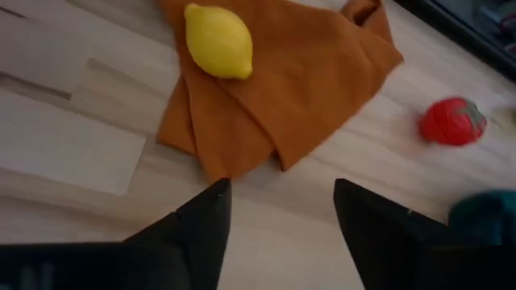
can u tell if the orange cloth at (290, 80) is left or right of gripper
Right.
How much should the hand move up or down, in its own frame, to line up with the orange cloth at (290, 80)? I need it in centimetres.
Up 3.5cm.
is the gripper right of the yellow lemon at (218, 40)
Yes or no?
Yes.
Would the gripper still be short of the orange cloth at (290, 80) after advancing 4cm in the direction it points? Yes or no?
Yes.
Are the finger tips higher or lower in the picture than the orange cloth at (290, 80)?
Lower.
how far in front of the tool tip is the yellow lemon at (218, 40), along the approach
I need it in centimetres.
Approx. 8.7cm.
